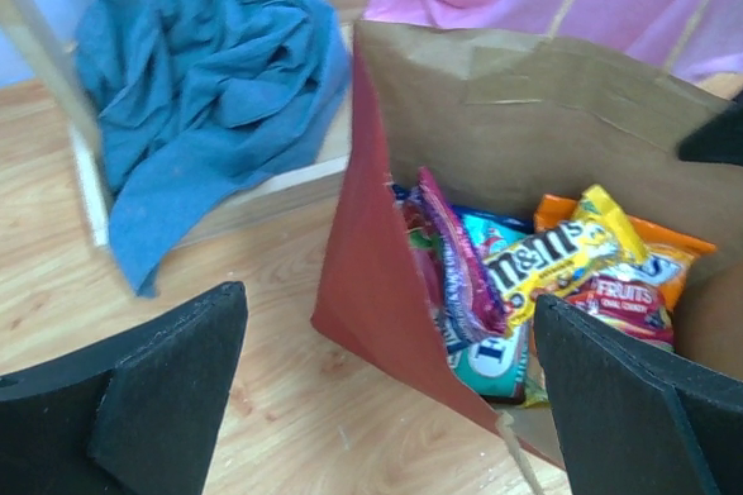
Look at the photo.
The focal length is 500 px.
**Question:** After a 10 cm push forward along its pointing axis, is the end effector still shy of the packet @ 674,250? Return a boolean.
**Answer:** True

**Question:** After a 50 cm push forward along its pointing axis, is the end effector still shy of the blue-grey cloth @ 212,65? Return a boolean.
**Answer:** False

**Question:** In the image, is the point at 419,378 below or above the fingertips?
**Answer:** Below

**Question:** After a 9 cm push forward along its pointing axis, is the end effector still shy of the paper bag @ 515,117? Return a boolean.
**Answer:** True

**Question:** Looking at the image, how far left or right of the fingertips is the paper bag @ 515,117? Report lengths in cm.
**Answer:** right 8.3

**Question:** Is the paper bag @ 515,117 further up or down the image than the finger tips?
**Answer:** Up

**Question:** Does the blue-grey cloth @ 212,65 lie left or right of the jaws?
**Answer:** left

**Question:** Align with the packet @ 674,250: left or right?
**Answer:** right

